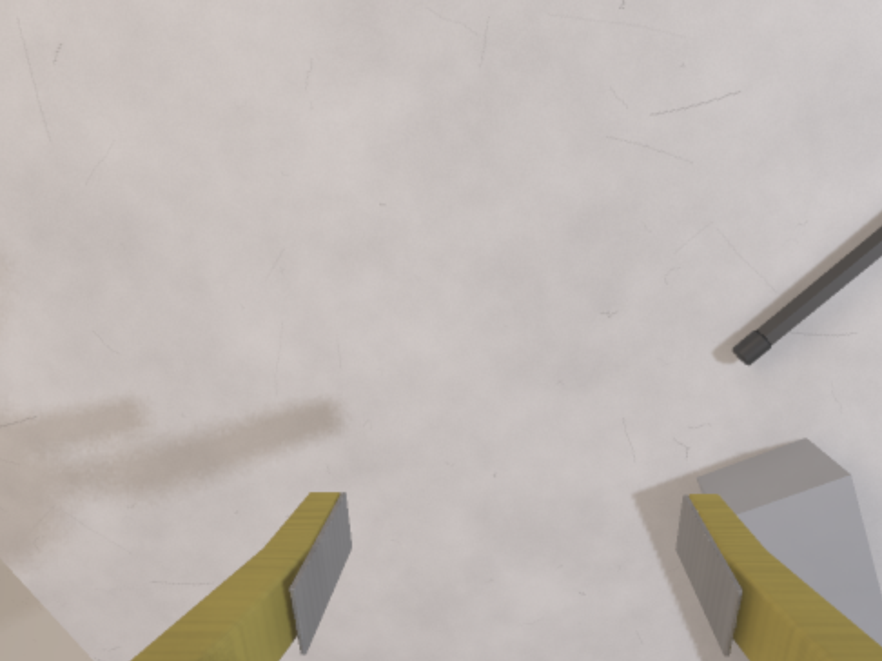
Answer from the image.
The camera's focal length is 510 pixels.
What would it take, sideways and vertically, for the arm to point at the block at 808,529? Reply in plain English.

About 12.2 cm to the right and 6.6 cm down.

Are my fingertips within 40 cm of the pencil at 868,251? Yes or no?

Yes

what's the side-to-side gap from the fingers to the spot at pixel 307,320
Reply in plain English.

8.7 cm to the left or so.

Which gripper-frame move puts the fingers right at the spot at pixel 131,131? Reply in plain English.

14.4 cm to the left, 8.7 cm up and 12.0 cm forward in the gripper frame.

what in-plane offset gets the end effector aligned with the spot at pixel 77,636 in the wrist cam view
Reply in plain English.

23.1 cm to the left and 15.8 cm down, then it's aligned.

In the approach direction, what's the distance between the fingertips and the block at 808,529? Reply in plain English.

Around 8.4 cm forward.

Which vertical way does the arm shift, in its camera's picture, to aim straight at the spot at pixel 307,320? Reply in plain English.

Up from the camera's view.

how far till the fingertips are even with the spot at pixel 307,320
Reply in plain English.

That'd be 11.9 cm.

